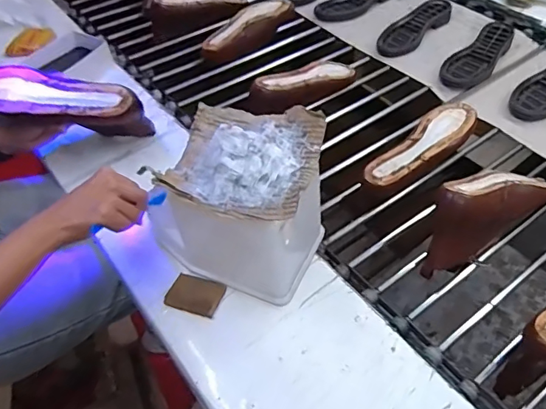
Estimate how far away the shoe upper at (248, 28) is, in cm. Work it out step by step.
Opposite edges: (210, 63), (285, 1)
Physical size ~ 22.5 cm
Apparent size = sqrt((285 - 210)**2 + (63 - 1)**2) = 97 px
Focal length ~ 470 px
Distance from the camera = focal length * physical size / apparent size = 470 * 22.5 / 97 = 109.0 cm
